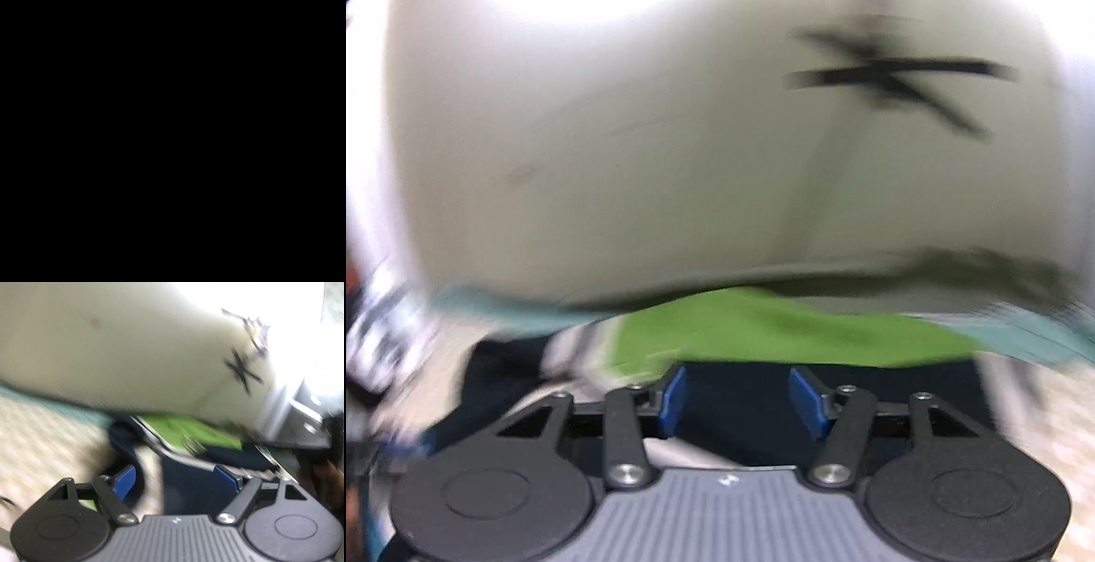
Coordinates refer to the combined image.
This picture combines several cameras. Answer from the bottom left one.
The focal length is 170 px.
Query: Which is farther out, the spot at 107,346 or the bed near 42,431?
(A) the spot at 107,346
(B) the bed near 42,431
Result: A
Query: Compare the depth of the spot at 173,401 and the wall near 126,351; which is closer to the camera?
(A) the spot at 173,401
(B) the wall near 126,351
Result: B
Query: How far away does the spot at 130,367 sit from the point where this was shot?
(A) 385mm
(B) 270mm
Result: A
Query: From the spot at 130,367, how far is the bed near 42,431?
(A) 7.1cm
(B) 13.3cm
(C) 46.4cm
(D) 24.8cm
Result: D
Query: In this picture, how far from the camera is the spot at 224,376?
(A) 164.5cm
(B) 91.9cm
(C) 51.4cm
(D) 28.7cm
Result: C
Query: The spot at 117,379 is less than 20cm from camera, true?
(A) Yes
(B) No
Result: B
